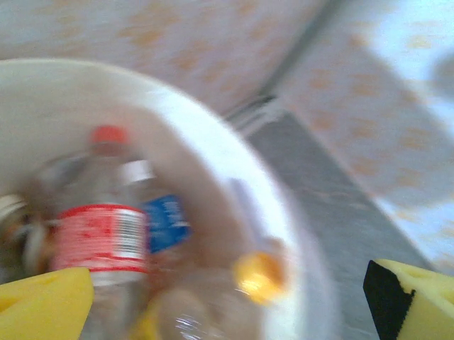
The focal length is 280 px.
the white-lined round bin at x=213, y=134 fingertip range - 0.14 m
